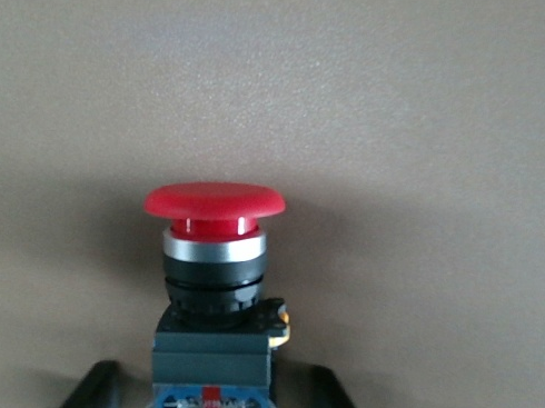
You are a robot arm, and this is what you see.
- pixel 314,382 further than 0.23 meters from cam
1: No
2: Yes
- 1
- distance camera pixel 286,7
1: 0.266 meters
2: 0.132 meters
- 2
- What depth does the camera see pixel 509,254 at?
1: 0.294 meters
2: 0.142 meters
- 2
